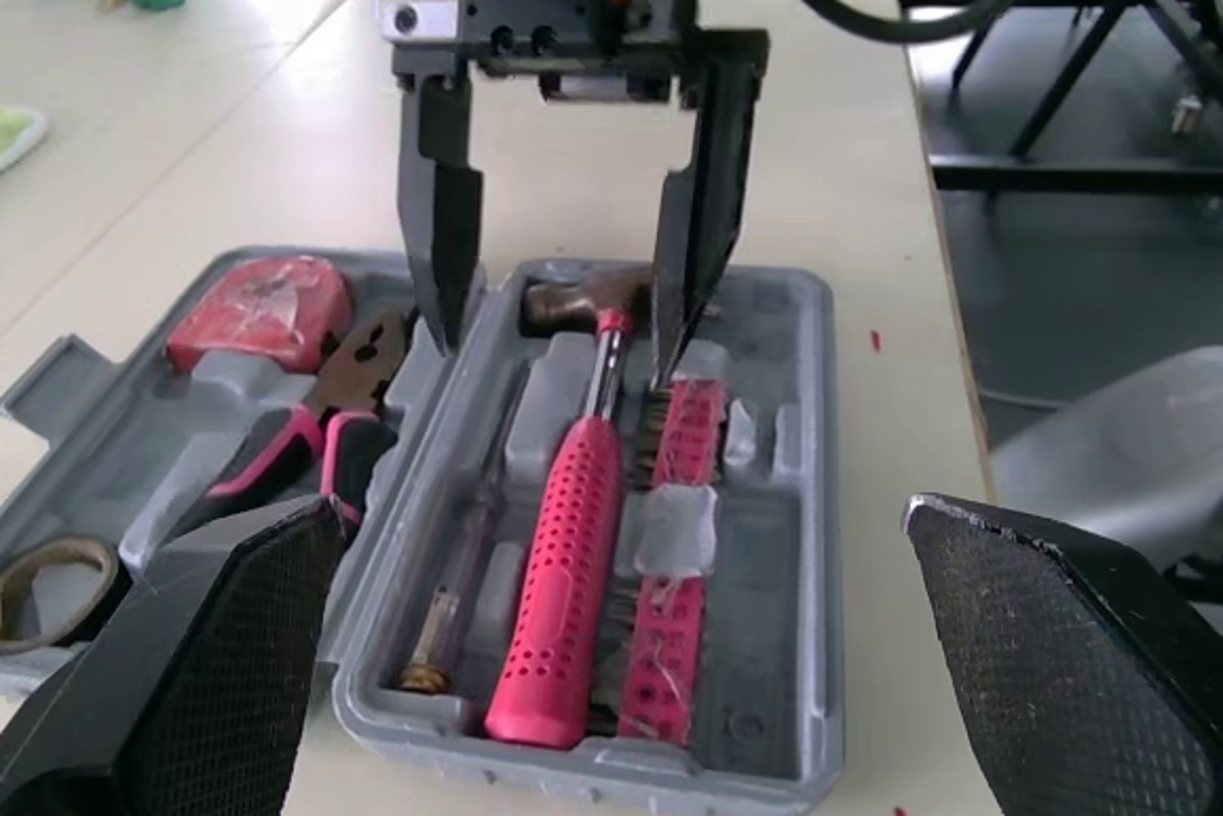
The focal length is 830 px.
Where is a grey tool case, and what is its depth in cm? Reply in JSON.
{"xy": [140, 436], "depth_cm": 27.9}
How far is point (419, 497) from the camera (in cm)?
23.7
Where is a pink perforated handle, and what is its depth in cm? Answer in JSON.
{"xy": [539, 707], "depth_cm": 18.9}
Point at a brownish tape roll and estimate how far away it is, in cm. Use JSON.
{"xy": [1, 605], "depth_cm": 23.1}
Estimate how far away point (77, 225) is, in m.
0.408
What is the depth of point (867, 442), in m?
0.271
